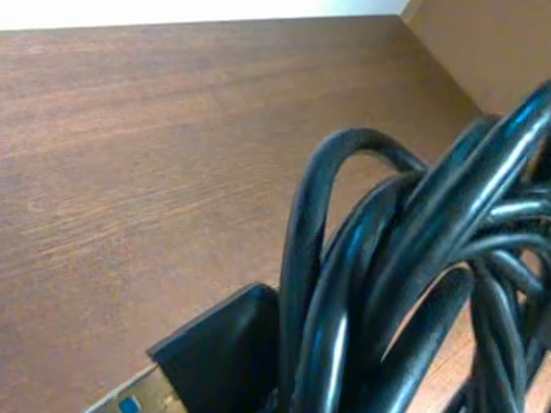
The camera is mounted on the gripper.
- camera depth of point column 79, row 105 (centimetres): 49.5
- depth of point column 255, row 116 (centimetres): 58.7
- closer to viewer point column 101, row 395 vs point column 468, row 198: point column 468, row 198
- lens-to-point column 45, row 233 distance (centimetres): 41.0
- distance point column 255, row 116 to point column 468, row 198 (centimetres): 51.2
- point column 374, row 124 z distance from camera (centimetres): 67.4
